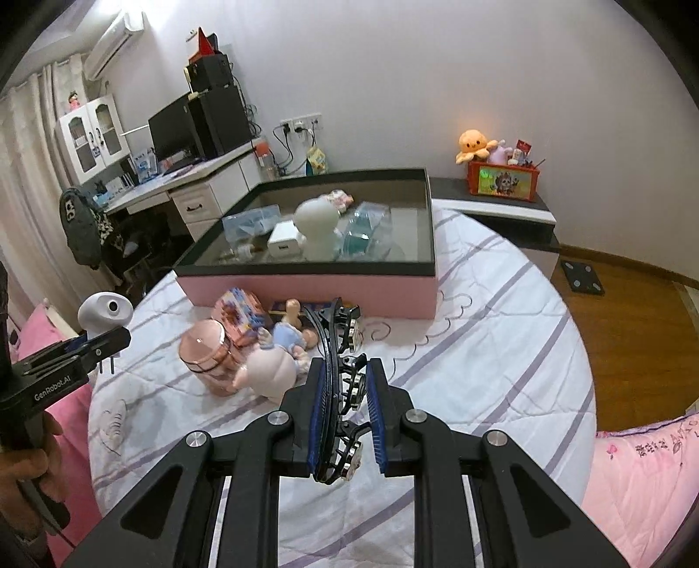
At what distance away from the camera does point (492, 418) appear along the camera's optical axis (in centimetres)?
15.1

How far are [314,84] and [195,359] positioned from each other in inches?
56.17

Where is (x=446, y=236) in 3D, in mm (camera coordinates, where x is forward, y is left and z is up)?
(307, -125, 78)

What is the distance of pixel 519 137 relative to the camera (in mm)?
930

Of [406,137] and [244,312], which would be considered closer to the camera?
[244,312]

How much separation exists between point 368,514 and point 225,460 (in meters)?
0.12

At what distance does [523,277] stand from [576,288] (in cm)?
130.0

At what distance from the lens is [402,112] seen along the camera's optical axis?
1.06 metres

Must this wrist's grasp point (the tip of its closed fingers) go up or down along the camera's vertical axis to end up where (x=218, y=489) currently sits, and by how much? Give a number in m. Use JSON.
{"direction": "down", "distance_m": 0.018}

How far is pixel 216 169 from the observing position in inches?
42.32

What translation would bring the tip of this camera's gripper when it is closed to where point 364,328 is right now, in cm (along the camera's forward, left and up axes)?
(10.3, -1.6, 1.1)

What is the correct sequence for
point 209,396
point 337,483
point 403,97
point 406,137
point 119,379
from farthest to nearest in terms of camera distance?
1. point 406,137
2. point 403,97
3. point 119,379
4. point 209,396
5. point 337,483

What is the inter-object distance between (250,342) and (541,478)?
242mm

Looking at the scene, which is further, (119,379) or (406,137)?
(406,137)

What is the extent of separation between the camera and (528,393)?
0.16 meters

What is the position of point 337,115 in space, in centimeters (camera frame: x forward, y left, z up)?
(114.6, 3.7, 94.3)

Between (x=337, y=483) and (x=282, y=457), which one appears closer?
(x=282, y=457)

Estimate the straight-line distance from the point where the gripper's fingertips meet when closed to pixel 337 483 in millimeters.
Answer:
82

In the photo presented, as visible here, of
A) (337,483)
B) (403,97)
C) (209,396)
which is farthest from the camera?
(403,97)

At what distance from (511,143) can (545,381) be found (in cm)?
134.1

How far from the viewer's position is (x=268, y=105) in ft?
3.84

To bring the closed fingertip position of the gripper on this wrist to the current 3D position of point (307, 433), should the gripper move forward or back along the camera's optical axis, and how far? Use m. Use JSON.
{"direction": "back", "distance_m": 0.058}

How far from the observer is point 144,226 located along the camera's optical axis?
1510 millimetres

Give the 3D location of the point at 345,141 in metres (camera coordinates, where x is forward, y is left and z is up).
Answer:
(1.241, -0.005, 0.830)

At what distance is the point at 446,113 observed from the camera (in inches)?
39.05

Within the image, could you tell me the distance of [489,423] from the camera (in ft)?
0.49

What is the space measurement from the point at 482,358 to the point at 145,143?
2.56 meters
